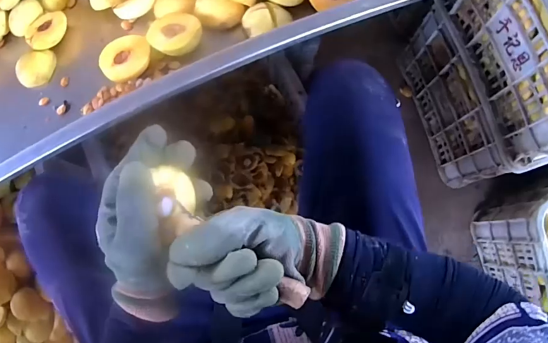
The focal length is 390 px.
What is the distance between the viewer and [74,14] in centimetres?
48.8

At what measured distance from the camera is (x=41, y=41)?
1.436 feet

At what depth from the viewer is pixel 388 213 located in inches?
15.92

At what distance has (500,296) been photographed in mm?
282

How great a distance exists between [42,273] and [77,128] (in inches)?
7.03

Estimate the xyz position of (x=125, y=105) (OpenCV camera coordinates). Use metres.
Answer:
(-0.161, -0.076, 0.404)

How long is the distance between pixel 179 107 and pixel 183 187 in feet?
1.353

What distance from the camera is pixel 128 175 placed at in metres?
0.291

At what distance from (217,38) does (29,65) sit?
26.0 cm

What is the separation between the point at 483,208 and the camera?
2.791 feet

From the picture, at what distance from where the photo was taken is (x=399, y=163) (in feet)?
1.361

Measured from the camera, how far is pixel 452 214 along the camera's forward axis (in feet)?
2.870

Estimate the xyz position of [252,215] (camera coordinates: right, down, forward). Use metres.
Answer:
(-0.016, 0.032, 0.283)

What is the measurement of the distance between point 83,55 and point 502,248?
34.87 inches

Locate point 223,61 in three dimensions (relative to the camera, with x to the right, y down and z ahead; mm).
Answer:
(-51, -122, 416)

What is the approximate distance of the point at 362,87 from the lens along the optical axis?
1.382 feet
